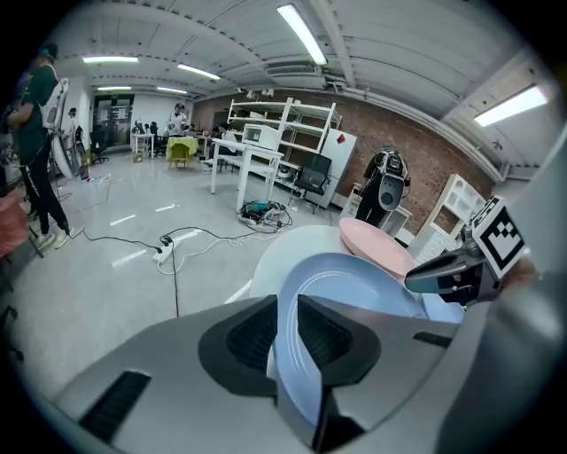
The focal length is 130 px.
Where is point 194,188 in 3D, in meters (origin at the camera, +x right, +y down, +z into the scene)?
(-1.401, -0.637, 1.790)

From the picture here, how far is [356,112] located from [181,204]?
3585mm

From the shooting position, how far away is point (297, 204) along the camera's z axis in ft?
7.818

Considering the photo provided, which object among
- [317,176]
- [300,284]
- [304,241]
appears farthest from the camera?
[317,176]

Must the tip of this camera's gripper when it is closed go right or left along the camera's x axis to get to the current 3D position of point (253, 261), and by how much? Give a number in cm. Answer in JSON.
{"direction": "left", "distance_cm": 25.8}

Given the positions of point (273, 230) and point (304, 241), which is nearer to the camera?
point (304, 241)

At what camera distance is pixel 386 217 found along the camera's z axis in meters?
2.120

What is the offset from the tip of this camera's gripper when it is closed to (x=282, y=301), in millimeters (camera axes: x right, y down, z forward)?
(-12, 27, 29)

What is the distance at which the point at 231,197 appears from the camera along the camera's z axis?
1.885m

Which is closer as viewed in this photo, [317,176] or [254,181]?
[317,176]

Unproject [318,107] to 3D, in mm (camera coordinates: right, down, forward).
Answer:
(618, -2289, 1964)

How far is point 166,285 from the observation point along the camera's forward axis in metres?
0.623

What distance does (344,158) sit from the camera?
2115 millimetres

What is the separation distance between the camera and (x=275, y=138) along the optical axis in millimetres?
1479

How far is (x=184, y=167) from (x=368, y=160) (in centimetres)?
409.8

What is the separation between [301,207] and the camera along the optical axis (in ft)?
7.586

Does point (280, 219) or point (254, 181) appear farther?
point (254, 181)

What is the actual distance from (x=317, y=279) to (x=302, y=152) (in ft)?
11.234

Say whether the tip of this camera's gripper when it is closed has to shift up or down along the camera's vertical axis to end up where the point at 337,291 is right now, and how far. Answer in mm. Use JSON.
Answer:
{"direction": "down", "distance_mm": 42}

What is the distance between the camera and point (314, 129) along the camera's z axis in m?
2.141

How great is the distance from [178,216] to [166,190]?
32.63 inches

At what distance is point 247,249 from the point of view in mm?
1113

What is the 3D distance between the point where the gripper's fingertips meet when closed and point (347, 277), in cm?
13.7

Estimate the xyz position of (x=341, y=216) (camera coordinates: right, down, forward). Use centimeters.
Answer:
(110.4, -25.4, 252.5)

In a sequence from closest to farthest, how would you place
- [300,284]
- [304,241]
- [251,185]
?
[300,284]
[304,241]
[251,185]

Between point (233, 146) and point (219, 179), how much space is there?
1.336 meters

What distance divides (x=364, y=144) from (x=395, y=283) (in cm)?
315.8
